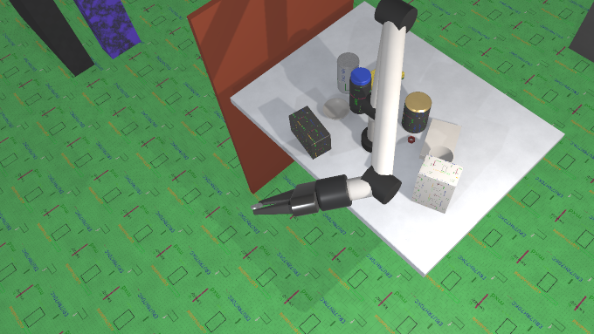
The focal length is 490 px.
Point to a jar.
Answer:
(359, 88)

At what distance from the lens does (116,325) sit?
1976mm

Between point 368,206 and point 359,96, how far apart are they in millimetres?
323

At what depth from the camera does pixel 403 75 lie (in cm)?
153.4

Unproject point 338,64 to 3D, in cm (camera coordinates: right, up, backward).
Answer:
(12.3, 30.3, -144.9)

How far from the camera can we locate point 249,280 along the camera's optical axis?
202.3 cm

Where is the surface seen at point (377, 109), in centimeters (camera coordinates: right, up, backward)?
(17.4, 12.4, -105.1)

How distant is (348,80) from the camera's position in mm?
1480

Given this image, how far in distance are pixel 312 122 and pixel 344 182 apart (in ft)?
1.289

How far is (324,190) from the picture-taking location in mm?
1052

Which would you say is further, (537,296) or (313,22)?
(537,296)

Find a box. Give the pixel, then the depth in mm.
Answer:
[440,136], 1405 mm

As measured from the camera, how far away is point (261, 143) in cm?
200.5

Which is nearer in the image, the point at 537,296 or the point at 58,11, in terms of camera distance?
the point at 537,296

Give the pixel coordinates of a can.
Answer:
(416, 112)

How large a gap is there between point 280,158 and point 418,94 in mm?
931

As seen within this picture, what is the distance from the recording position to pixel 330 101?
4.964ft

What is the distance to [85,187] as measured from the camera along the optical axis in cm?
232.8

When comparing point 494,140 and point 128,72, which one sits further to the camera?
point 128,72

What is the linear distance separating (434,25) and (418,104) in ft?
4.905
